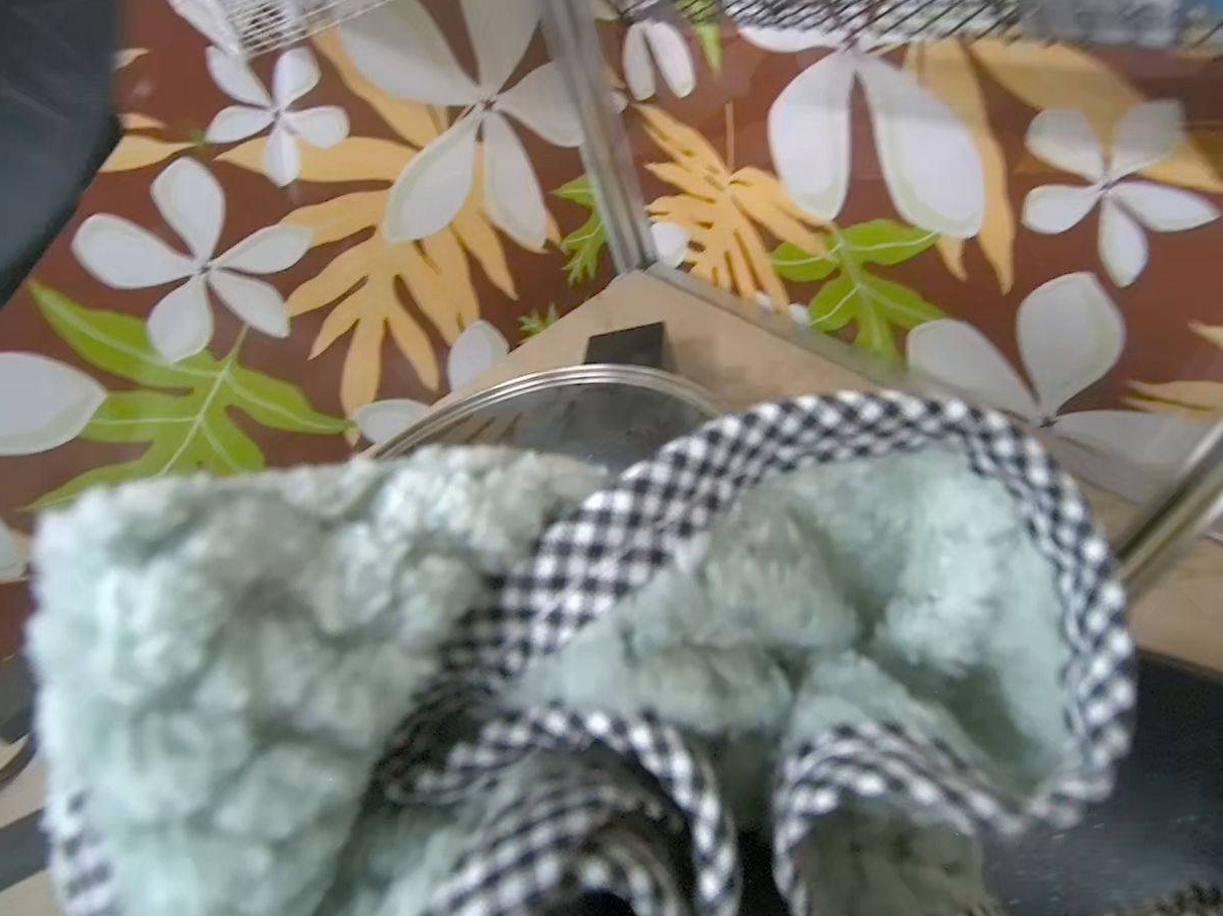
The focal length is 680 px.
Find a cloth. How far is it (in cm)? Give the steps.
Pixel: (383, 695)
Endpoints: (39, 709), (1130, 709)
Size in pixels = 1130 − 39 = 1091 px
Actual size ≈ 9.2 cm
Distance from the camera = focal length × actual size ÷ size in pixels = 680 × 9.2 ÷ 1091 = 5.7 cm
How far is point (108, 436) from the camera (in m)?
0.539
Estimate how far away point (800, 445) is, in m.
0.072
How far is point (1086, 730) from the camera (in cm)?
6.5
